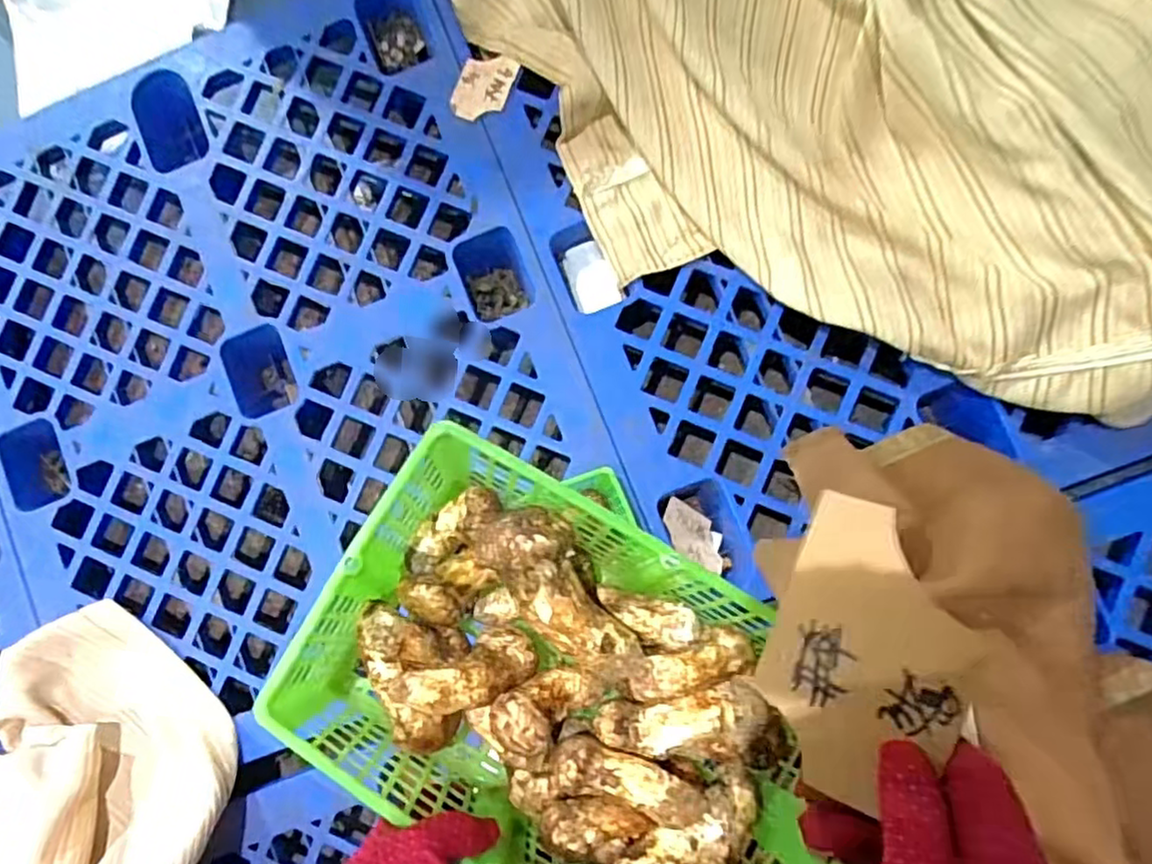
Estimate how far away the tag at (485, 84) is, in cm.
105.8
